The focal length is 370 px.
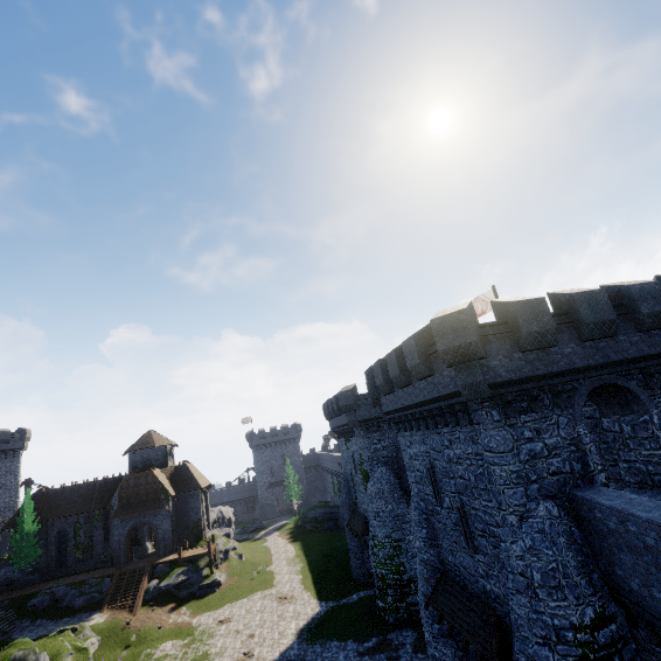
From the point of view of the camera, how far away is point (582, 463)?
43.9ft

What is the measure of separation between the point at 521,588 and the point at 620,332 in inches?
386

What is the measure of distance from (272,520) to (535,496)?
224 feet

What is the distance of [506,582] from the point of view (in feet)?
42.7

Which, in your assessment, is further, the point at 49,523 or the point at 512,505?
the point at 49,523

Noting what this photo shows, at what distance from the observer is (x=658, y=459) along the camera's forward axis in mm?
14311

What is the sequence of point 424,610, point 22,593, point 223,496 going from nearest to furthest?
point 424,610
point 22,593
point 223,496

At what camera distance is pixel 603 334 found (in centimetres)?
1413

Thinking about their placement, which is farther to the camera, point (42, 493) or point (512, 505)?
point (42, 493)

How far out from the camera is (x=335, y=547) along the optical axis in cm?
4688

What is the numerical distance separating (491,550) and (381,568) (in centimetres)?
1774

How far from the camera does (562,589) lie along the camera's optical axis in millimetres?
11443

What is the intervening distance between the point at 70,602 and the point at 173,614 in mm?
10264

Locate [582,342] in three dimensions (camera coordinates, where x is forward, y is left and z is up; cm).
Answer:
(1426, -929, -47)

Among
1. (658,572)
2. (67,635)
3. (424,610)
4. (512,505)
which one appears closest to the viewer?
(658,572)

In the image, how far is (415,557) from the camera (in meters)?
29.2

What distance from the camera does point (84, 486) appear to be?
147 feet

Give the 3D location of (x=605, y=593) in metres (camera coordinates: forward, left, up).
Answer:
(11.86, -8.36, -8.05)

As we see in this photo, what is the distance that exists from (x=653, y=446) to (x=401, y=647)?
20340 mm

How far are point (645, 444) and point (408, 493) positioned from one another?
18867 millimetres

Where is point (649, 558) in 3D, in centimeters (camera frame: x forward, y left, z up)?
(963, -785, -564)

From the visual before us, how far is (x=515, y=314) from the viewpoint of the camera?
13.6 m

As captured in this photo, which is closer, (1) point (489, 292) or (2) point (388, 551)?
(1) point (489, 292)
